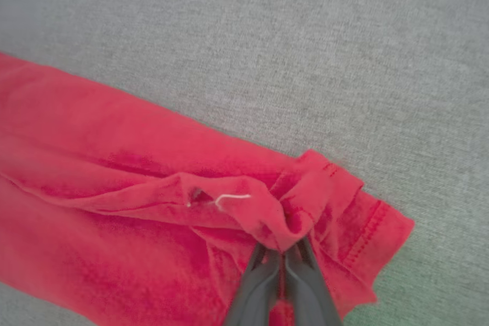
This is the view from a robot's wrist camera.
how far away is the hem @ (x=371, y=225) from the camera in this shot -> Close to 11.3 cm.
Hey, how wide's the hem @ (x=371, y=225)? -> That'd be about 1.7 cm.
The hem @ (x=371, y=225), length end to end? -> I'd guess 3.4 cm.
